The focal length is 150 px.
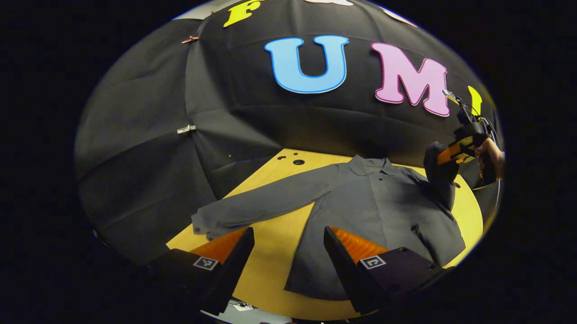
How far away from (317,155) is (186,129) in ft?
2.248

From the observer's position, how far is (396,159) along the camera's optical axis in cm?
54.6

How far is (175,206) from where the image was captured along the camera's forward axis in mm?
568

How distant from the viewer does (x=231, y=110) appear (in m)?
0.692

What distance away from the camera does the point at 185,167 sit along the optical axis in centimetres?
61.1

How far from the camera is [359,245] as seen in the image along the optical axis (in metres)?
0.099

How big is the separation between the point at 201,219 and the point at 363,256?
401 mm

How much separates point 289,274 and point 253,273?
7.5 centimetres

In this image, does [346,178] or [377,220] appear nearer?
[377,220]

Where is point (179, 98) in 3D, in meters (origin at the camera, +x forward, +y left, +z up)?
(0.498, 0.551, 0.391)

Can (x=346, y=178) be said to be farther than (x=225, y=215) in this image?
Yes

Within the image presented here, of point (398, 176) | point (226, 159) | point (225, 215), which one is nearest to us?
point (225, 215)

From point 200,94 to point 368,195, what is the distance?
3.023ft

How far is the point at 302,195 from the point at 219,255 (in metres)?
0.365

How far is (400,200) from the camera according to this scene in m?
0.346

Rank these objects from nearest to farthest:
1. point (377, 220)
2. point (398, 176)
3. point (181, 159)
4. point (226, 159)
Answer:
point (377, 220) < point (398, 176) < point (181, 159) < point (226, 159)

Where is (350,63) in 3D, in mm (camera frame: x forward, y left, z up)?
(365, -230, 430)

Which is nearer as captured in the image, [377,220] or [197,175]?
[377,220]

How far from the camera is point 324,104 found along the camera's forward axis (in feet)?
1.714

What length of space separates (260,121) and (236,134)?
153mm

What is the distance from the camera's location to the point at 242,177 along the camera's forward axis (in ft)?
2.711

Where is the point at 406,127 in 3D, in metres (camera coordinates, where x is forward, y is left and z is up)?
(0.420, -0.484, 0.180)

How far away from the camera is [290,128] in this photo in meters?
0.673
